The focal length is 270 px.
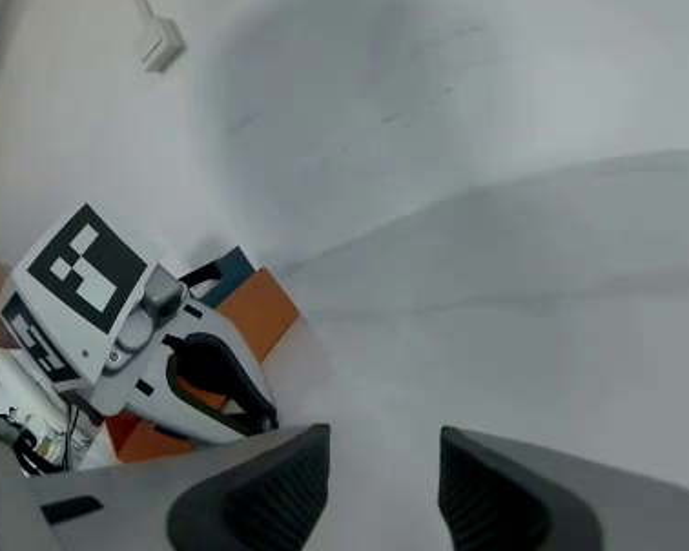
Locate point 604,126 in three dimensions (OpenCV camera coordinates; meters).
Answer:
(0.442, -0.277, 0.330)

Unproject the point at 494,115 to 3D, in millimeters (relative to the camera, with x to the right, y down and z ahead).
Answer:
(242, -273, 388)

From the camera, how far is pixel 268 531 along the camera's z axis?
0.06m

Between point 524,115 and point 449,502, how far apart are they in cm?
53.1

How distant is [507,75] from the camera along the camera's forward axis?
35.2 centimetres

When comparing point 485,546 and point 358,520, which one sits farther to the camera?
point 358,520

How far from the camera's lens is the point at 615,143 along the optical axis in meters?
0.34

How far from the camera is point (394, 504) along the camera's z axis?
4.43 inches

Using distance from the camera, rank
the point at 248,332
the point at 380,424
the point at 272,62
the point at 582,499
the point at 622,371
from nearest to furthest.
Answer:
1. the point at 582,499
2. the point at 622,371
3. the point at 380,424
4. the point at 248,332
5. the point at 272,62

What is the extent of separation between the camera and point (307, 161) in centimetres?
50.5

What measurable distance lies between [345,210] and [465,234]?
26.0 centimetres

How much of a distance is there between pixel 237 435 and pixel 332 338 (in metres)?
0.13

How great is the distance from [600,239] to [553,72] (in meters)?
0.35

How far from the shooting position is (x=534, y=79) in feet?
1.12

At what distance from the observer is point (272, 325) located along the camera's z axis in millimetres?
311

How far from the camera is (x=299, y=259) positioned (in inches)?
23.92

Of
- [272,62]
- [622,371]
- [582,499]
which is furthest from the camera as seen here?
[272,62]

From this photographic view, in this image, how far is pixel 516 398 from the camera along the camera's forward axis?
0.13 metres

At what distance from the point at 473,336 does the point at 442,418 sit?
0.07 metres

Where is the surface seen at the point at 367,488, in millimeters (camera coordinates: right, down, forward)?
(10, 119, 128)

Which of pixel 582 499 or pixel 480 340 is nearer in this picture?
pixel 582 499

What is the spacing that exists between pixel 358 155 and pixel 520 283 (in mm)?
374

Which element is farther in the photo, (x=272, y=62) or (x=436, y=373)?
(x=272, y=62)
